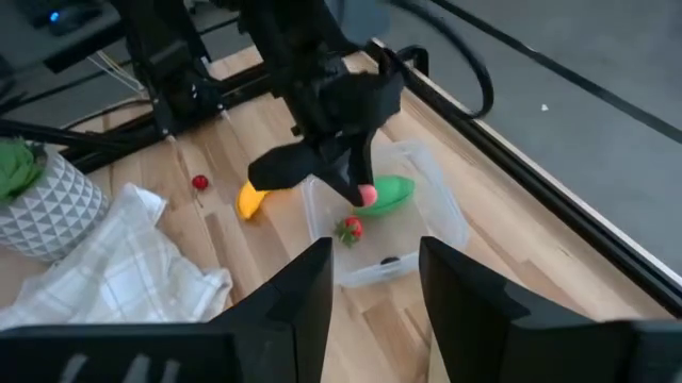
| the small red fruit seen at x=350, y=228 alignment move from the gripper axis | 0.8 centimetres left; 14.0 centimetres down |
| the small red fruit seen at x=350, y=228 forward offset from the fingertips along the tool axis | 29.4 centimetres |
